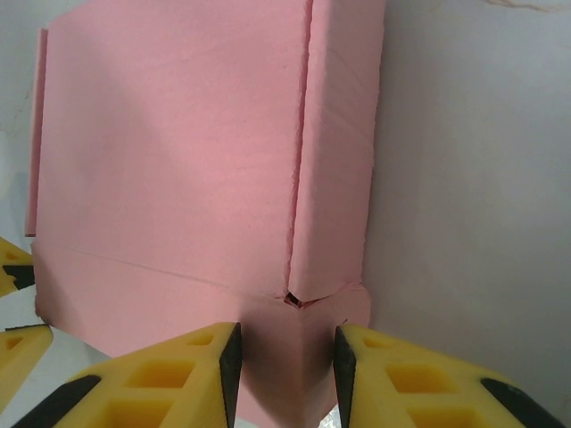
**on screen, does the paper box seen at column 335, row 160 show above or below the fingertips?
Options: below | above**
above

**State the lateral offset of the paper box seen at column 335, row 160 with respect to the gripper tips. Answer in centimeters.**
1.2 cm to the right

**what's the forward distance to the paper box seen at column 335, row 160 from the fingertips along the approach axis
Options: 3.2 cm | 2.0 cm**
2.0 cm

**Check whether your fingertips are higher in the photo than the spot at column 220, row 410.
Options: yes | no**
yes

